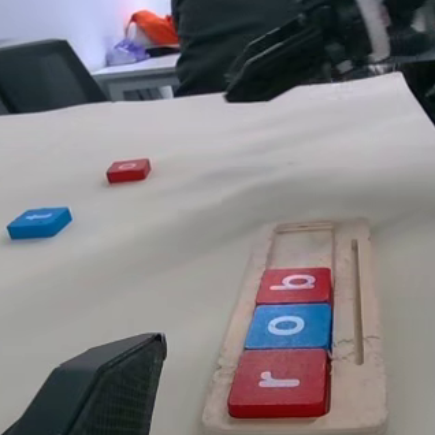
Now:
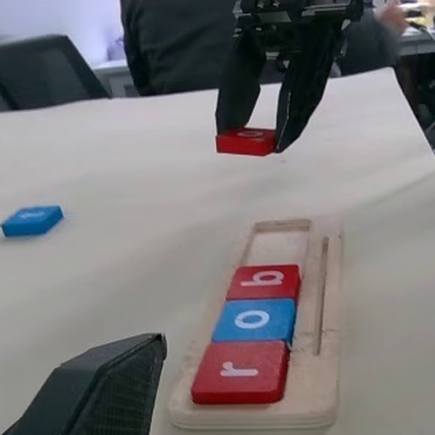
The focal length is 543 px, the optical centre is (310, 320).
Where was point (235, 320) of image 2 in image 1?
[269, 326]
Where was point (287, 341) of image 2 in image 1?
[327, 349]
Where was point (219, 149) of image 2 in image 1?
moved
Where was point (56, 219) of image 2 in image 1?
[65, 221]
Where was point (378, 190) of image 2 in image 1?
[400, 194]
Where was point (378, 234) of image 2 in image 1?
[404, 238]
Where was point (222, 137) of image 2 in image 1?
moved
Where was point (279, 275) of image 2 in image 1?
[310, 279]
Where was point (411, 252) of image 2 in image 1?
out of view
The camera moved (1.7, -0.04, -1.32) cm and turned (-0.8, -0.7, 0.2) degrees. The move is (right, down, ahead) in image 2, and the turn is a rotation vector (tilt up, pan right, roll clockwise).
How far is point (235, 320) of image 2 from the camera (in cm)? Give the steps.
Match in image 1: (269, 326)
Lens distortion: small
Without the rotation = (269, 326) rotated by (0.8, 0.7, -0.2) degrees = (276, 319)
Parallax in x = 276 − 235 = 41 px
Pixels from centre = 276 − 310 = -34 px
Depth = (focal length × move right − pixels from centre × move ahead) ÷ parallax = (543 × 1.7 − (-34) × (-1.32)) ÷ 41 = (923.1 − 44.88) ÷ 41 = 878.22 ÷ 41 = 21.4 cm
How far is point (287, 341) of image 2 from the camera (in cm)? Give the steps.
Match in image 1: (327, 349)
Lens distortion: small
Without the rotation = (327, 349) rotated by (0.8, 0.7, -0.2) degrees = (334, 341)
Parallax in x = 334 − 287 = 47 px
Pixels from centre = 334 − 310 = 24 px
Depth = (focal length × move right − pixels from centre × move ahead) ÷ parallax = (543 × 1.7 − 24 × (-1.32)) ÷ 47 = (923.1 − (-31.68)) ÷ 47 = 954.78 ÷ 47 = 20.3 cm
